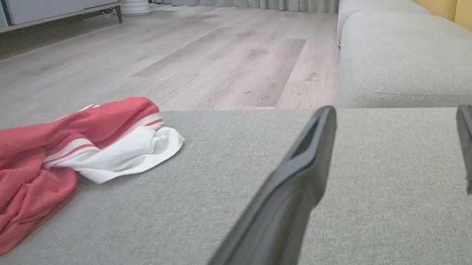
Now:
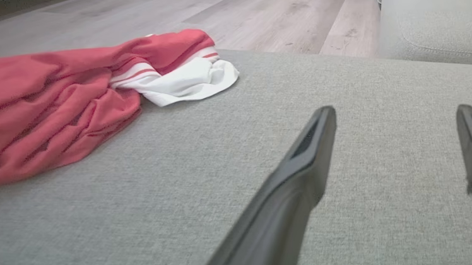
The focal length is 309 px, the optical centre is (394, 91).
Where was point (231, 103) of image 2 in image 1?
[174, 173]
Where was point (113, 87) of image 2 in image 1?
[47, 167]
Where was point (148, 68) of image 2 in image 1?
[86, 143]
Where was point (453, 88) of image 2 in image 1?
[402, 136]
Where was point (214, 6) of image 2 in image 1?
[168, 58]
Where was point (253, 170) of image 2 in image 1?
[194, 247]
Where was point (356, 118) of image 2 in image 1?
hidden
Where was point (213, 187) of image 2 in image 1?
out of view
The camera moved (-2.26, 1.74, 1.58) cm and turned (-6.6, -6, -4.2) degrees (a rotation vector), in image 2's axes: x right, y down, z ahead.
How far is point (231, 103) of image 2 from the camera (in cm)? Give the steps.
Same point in image 1: (174, 173)
Lens distortion: too large to triangulate
Depth ≈ 29.9 cm
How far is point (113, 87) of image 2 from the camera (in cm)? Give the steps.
Same point in image 1: (47, 167)
Lens distortion: too large to triangulate
Depth ≈ 27.1 cm
